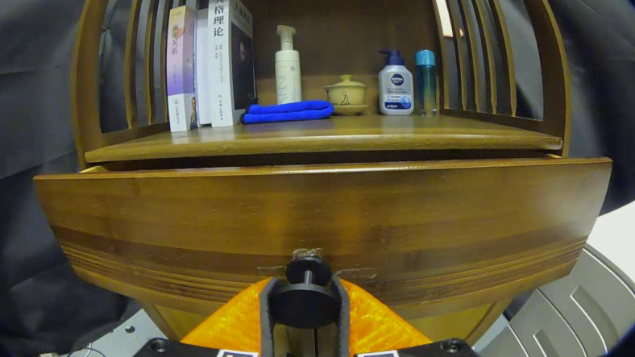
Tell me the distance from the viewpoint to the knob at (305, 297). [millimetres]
111 mm
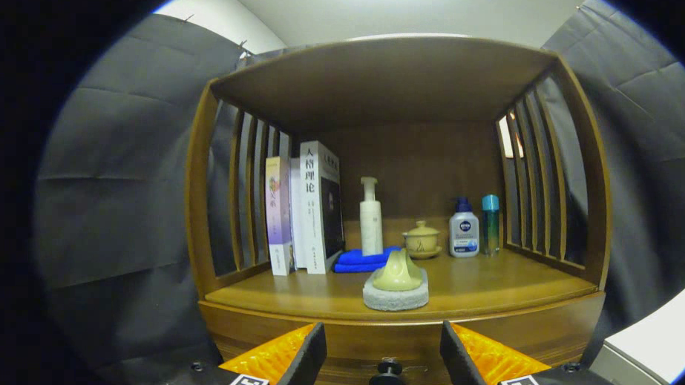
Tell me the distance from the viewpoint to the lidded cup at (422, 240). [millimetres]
456 mm
